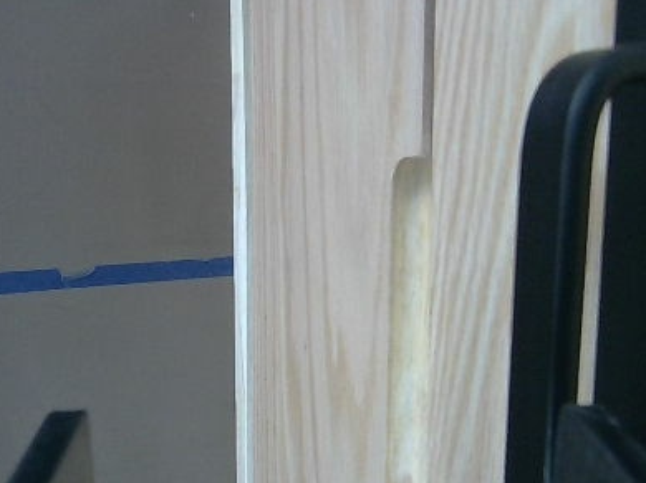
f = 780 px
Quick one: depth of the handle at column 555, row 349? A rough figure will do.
6 in.
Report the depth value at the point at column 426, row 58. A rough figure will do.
9 in.
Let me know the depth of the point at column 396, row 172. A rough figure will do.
10 in.
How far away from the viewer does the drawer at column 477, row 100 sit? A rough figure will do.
8 in.
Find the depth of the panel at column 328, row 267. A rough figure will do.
12 in.
